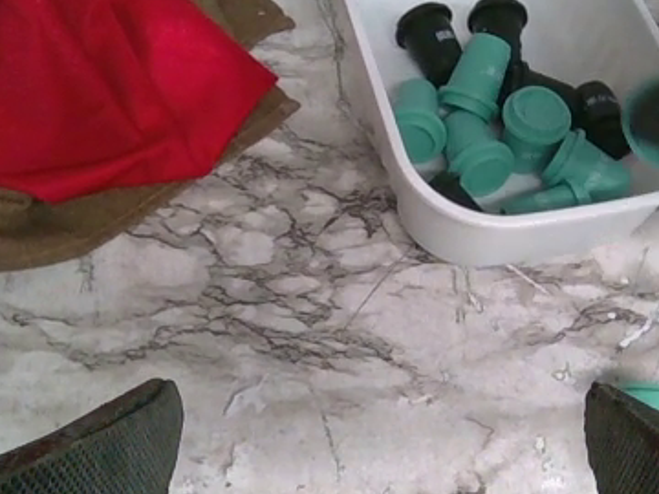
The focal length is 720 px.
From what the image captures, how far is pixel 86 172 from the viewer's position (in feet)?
1.218

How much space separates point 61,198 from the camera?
0.369m

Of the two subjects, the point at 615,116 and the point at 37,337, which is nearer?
the point at 37,337

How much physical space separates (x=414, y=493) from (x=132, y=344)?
0.499 ft

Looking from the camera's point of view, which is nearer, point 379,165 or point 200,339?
point 200,339

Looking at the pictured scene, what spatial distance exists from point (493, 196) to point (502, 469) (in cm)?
15.1

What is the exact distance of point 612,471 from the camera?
0.413 ft

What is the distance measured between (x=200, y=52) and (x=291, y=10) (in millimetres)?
90

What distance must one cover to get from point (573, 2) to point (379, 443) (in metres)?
0.301

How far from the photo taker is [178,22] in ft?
1.336

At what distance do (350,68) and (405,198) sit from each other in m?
0.131

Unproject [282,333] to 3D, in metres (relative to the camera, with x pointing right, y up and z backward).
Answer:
(-0.023, -0.043, -0.356)

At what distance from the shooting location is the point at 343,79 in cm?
44.4

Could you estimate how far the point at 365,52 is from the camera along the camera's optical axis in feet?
1.195

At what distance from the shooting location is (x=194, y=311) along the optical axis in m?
0.362

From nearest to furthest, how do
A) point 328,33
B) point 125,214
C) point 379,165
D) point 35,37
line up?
1. point 35,37
2. point 125,214
3. point 379,165
4. point 328,33

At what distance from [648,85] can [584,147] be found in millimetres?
140

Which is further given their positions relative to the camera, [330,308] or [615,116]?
[615,116]

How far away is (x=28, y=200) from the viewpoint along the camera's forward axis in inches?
14.41

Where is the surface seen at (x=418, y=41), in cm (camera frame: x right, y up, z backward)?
(5.3, 11.9, -42.6)

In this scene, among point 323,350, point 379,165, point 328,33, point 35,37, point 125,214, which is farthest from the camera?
point 328,33

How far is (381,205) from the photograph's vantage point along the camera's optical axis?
39.7 cm

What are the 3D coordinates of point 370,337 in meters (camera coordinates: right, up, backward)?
(0.021, -0.046, -0.356)
